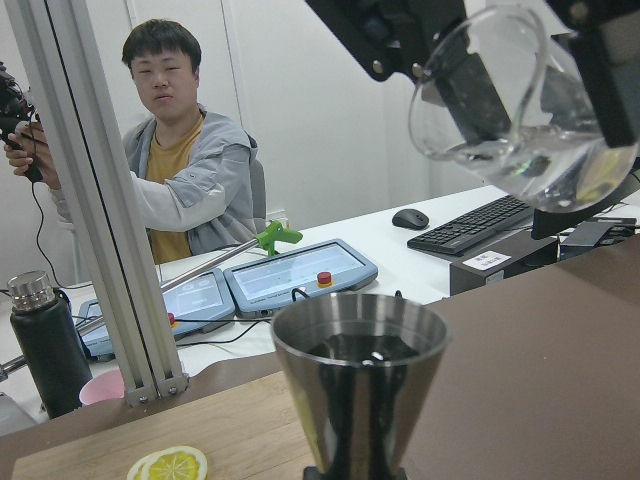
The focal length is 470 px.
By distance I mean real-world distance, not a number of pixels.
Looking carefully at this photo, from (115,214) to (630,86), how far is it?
0.434 m

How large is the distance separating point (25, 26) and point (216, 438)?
0.408m

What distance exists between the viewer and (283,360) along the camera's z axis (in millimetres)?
114

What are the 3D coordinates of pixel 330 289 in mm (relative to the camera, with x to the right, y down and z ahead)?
(20, 92, 912)

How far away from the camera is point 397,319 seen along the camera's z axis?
0.138 meters

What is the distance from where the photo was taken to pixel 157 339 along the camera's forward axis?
1.695 feet

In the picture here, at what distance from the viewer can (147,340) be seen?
1.682 ft

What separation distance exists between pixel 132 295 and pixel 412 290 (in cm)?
58.6

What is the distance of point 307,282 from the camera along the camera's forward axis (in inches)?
37.58

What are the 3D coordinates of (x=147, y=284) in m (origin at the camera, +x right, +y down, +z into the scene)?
(-0.184, 0.044, 0.495)

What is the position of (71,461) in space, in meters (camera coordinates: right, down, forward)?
(-0.241, 0.212, 0.448)

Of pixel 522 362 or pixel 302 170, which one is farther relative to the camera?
pixel 302 170

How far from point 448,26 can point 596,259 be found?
674 mm

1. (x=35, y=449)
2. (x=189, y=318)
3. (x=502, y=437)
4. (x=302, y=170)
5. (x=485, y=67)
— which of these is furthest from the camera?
(x=302, y=170)

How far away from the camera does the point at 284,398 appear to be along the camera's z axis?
49.9cm

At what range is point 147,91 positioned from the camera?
120.0 centimetres

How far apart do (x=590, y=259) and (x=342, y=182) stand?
6.731 feet

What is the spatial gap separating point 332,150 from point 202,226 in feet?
5.012

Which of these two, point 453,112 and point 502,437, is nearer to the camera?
point 453,112

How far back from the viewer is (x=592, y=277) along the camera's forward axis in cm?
69.6

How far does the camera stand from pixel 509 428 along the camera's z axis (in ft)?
1.469

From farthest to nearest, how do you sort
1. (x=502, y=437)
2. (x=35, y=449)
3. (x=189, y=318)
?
(x=189, y=318) > (x=35, y=449) > (x=502, y=437)

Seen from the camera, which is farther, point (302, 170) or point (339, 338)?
point (302, 170)
